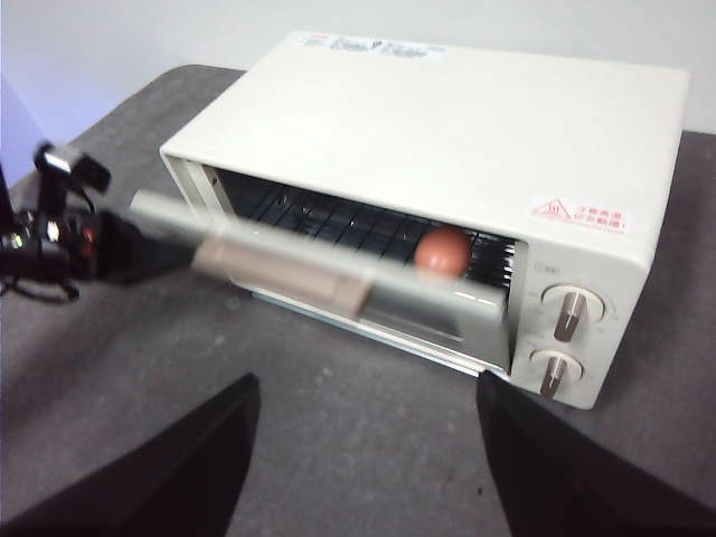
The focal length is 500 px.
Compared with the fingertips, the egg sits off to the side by 63 mm to the right.
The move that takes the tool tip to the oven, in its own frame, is 60 mm to the right, 43 mm up and 290 mm forward.
